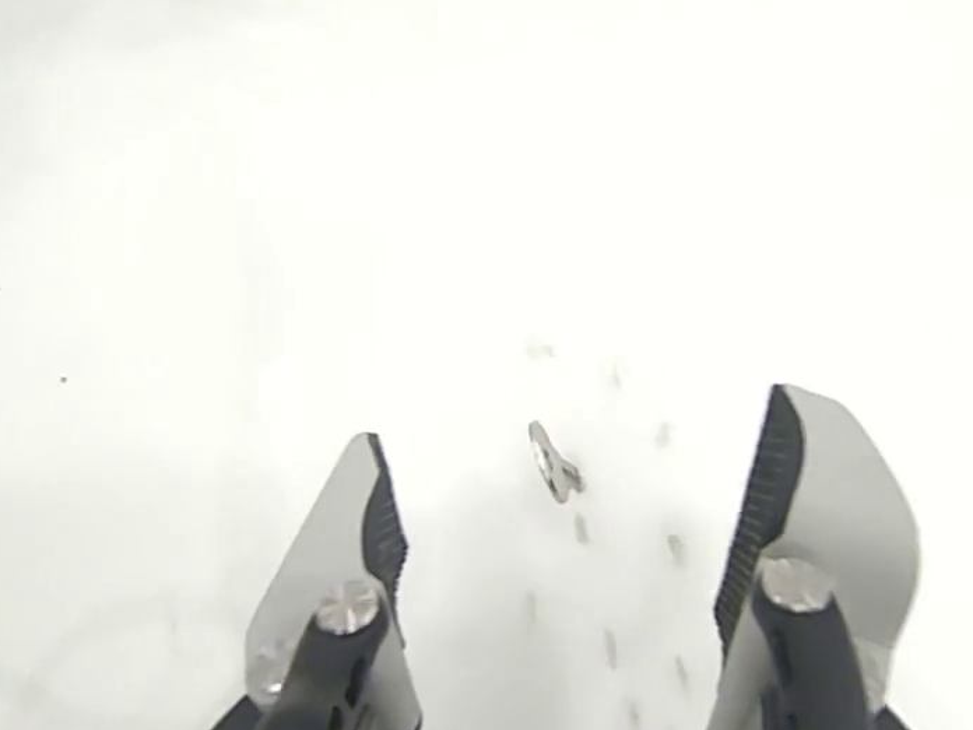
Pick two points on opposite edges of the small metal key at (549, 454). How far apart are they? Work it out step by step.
True span: about 2.1 cm
Edges: (532, 423), (571, 494)
Span in the image = sqrt((571 - 532)^2 + (494 - 423)^2) = 81 px
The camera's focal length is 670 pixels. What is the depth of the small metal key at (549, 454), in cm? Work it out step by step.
Depth = focal length * true span / span in the image = 670 * 2.1 / 81 = 17.4 cm
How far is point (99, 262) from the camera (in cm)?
19.2
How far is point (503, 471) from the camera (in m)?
0.176
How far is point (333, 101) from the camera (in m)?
0.207
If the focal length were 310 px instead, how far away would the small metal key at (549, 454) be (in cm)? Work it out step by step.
Depth = focal length * true span / span in the image = 310 * 2.1 / 81 = 8.0 cm
